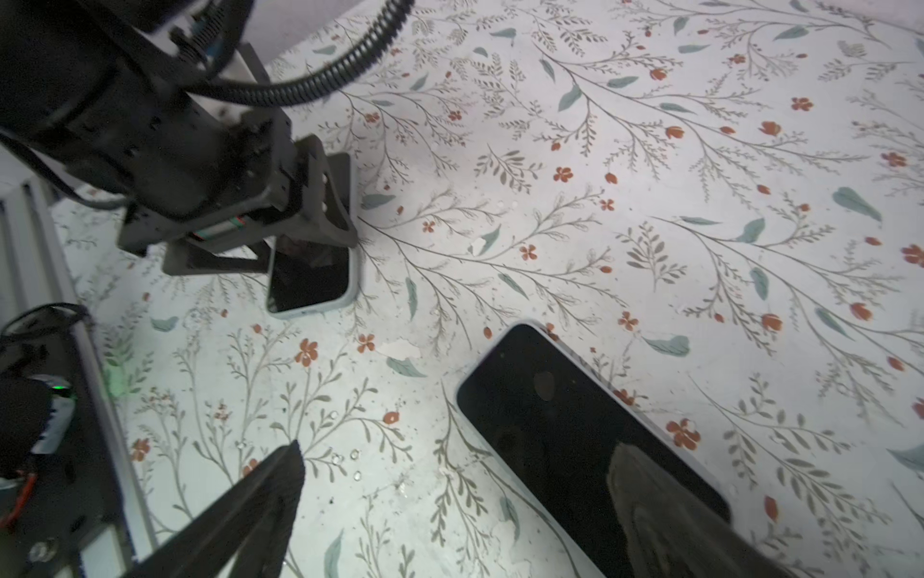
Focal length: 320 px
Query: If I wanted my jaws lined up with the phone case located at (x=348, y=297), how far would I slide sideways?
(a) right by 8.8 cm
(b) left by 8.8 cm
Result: b
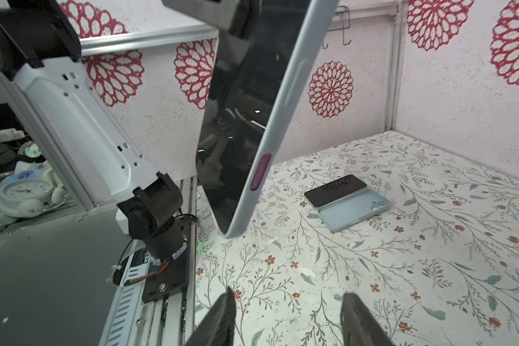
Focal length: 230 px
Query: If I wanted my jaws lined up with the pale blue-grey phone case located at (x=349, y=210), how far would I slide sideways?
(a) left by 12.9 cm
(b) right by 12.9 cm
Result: b
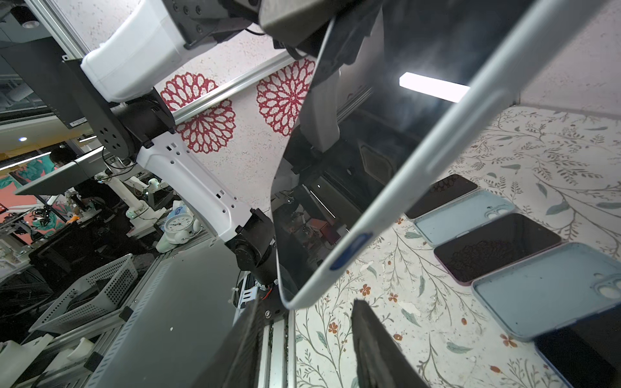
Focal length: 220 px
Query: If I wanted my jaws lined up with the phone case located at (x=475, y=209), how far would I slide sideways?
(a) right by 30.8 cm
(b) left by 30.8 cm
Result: a
